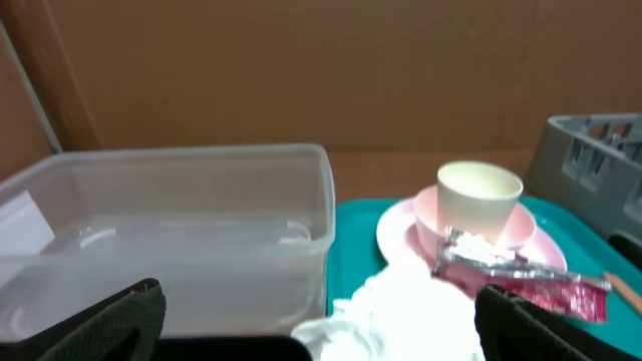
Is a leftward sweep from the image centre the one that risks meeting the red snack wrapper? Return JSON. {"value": "no"}
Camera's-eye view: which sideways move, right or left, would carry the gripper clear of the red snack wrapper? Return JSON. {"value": "left"}
